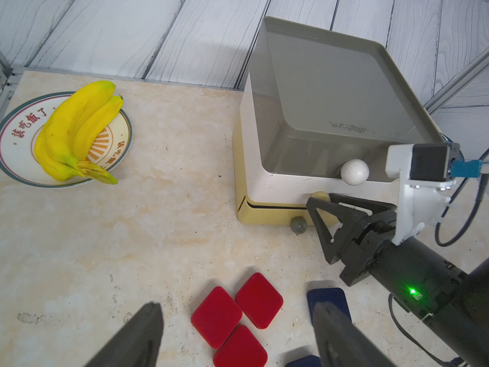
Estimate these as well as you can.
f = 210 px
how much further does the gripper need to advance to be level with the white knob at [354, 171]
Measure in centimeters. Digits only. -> 16.1
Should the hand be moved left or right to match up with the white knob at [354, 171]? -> right
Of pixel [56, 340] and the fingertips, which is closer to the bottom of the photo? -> pixel [56, 340]
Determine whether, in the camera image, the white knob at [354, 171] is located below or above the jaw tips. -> above
